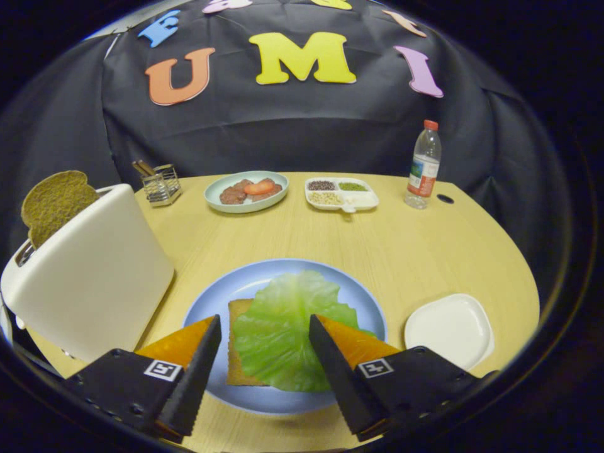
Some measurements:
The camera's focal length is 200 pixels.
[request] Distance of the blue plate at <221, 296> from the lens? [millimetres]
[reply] Somewhere near 203 mm.
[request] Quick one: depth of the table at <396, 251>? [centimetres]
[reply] I'd estimate 30.0 cm.
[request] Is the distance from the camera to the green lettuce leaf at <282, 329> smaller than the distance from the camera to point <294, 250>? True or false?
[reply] True
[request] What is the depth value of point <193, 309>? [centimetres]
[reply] 16.5 cm, roughly.
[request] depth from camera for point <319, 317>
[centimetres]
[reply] The depth is 13.9 cm.
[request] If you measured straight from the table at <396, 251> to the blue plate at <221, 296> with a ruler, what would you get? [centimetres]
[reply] Estimated: 26.6 cm.
